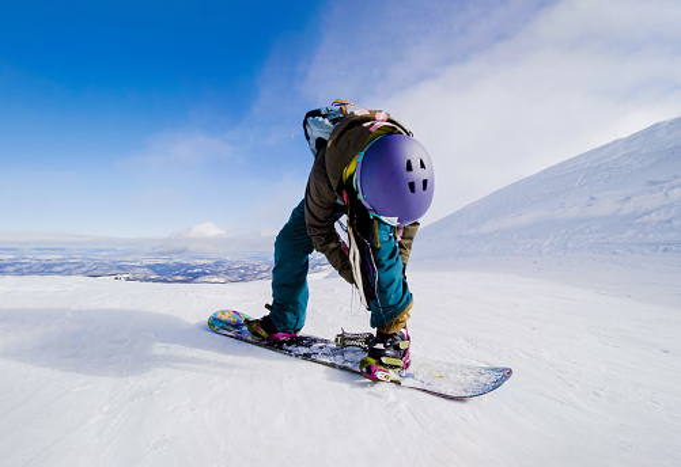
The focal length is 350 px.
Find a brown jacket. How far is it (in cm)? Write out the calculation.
Pixel: (335, 186)
Opposite edges: (332, 265), (356, 111)
Span in pixels = sqrt((356 - 332)^2 + (265 - 111)^2) = 156 px
Real span: about 55.6 cm
Depth = focal length * real span / span in pixels = 350 * 55.6 / 156 = 124.7 cm
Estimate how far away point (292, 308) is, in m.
1.600
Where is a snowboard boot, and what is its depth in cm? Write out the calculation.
Pixel: (386, 356)
Opposite edges: (367, 376), (408, 331)
Span in pixels = sqrt((408 - 367)^2 + (376 - 331)^2) = 61 px
Real span: about 21.9 cm
Depth = focal length * real span / span in pixels = 350 * 21.9 / 61 = 125.7 cm
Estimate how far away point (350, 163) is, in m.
1.154
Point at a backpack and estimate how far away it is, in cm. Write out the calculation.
Pixel: (325, 122)
Opposite edges: (307, 144), (345, 101)
Span in pixels = sqrt((345 - 307)^2 + (144 - 101)^2) = 57 px
Real span: about 22.7 cm
Depth = focal length * real span / span in pixels = 350 * 22.7 / 57 = 139.4 cm
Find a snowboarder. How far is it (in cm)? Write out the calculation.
Pixel: (375, 226)
Opposite edges: (364, 375), (370, 111)
Span in pixels = sqrt((370 - 364)^2 + (375 - 111)^2) = 264 px
Real span: about 94.8 cm
Depth = focal length * real span / span in pixels = 350 * 94.8 / 264 = 125.7 cm
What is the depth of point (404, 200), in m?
1.102
